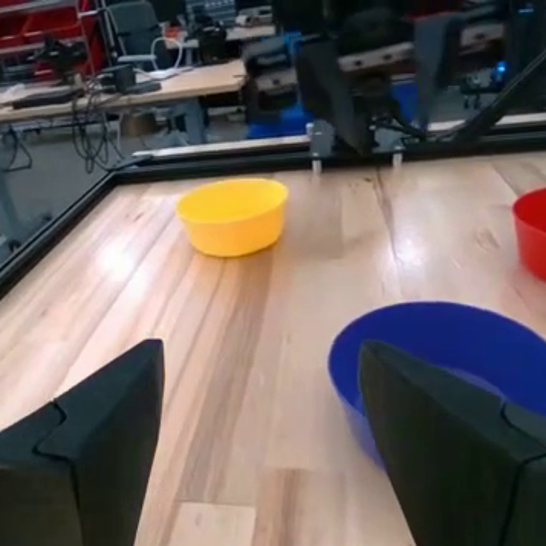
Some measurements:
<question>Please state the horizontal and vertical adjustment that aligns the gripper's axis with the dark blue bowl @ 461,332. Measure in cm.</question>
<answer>right by 13.7, down by 7.8</answer>
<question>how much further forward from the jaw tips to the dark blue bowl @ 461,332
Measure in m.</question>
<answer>0.177</answer>
